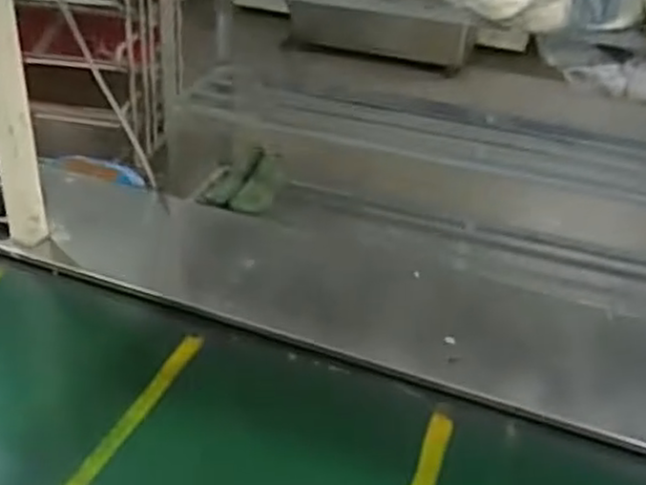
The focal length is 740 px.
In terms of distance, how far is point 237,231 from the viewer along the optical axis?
1401mm

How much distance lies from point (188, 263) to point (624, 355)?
86.1 centimetres

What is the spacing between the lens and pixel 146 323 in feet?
3.535

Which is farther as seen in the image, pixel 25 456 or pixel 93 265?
pixel 93 265

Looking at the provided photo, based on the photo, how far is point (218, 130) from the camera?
5.247 feet

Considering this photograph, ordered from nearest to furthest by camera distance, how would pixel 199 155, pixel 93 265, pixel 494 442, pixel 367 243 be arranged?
pixel 494 442 < pixel 93 265 < pixel 199 155 < pixel 367 243

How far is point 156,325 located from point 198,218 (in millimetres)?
355

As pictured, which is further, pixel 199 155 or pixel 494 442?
pixel 199 155

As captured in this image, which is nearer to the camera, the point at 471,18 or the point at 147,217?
the point at 471,18

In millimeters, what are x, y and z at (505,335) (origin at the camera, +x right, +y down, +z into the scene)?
(333, 171, 1377)

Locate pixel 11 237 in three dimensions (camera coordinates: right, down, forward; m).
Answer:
(-0.481, -0.008, 1.118)

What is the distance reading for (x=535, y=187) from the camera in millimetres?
2058

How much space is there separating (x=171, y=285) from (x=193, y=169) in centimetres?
33.3

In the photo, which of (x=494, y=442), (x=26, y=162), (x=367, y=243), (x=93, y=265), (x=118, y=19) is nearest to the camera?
(x=494, y=442)

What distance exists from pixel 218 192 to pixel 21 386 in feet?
1.928

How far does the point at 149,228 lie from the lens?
1371 mm

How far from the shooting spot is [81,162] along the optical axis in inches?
71.57

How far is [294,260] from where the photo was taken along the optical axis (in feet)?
4.666

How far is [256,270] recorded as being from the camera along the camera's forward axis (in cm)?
142.4

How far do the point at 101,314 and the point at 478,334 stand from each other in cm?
70.8

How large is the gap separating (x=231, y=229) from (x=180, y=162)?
0.293 metres

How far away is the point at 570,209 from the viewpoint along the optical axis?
6.443ft

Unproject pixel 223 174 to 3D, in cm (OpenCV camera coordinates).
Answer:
(-21.7, -14.8, 159.6)
